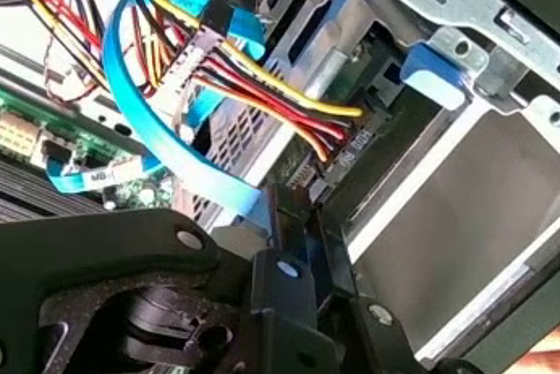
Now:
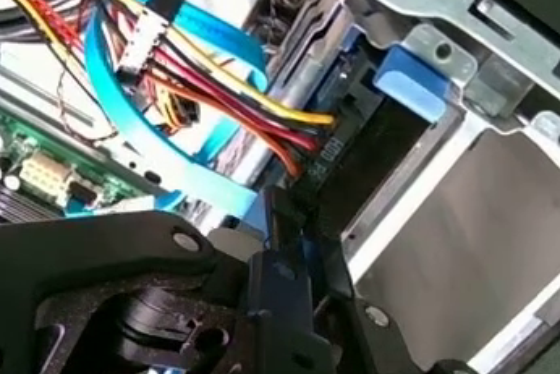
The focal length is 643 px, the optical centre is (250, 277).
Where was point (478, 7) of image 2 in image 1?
[501, 17]
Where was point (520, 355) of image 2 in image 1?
[510, 297]
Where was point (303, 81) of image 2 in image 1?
[328, 72]
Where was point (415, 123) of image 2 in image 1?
[429, 108]
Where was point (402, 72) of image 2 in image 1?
[429, 70]
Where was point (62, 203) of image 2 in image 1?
[38, 163]
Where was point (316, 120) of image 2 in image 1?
[345, 113]
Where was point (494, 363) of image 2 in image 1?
[488, 305]
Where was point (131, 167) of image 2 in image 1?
[101, 121]
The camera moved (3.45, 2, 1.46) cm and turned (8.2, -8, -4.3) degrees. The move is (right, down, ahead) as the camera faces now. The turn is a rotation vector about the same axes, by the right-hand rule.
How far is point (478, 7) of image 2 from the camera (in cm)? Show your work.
In image 1: (501, 17)
Lens distortion: small
Corrected for the turn = (501, 17) rotated by (-8.2, 8, 4.3) degrees = (613, 128)
Parallax in x = 613 - 478 = 135 px
Pixels from centre = 613 - 250 = 363 px
Depth = (focal length * move right - pixels from centre * move ahead) / parallax = (643 * 3.45 - 363 * 1.46) / 135 = (2218.35 - 529.98) / 135 = 1688.37 / 135 = 12.5 cm
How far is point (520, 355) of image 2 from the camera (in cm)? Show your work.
In image 1: (510, 297)
Lens distortion: small
Corrected for the turn = (510, 297) rotated by (-8.2, 8, 4.3) degrees = (621, 420)
Parallax in x = 621 - 520 = 101 px
Pixels from centre = 621 - 250 = 371 px
Depth = (focal length * move right - pixels from centre * move ahead) / parallax = (643 * 3.45 - 371 * 1.46) / 101 = (2218.35 - 541.66) / 101 = 1676.69 / 101 = 16.6 cm
